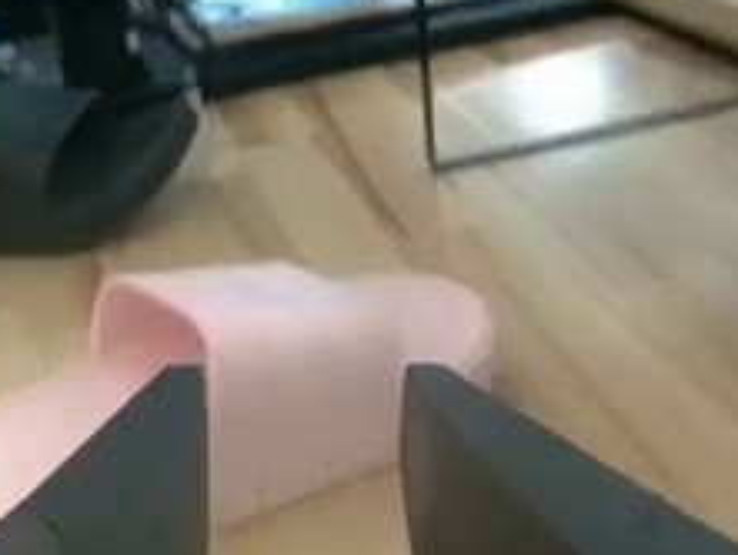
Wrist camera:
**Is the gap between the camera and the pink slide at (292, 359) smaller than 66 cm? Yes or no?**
Yes.

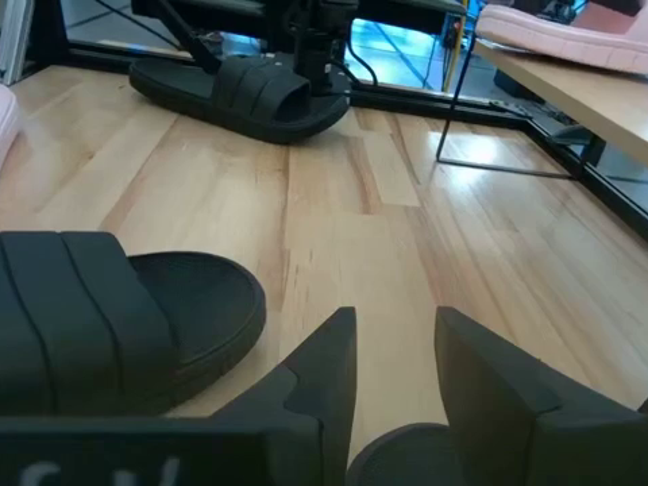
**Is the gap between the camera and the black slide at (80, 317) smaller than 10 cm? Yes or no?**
No.

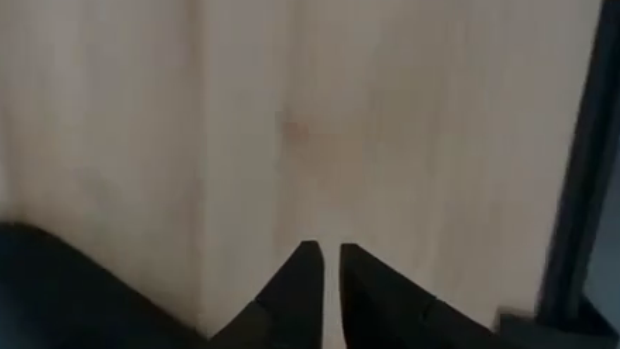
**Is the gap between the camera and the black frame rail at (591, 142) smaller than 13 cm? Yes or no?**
No.

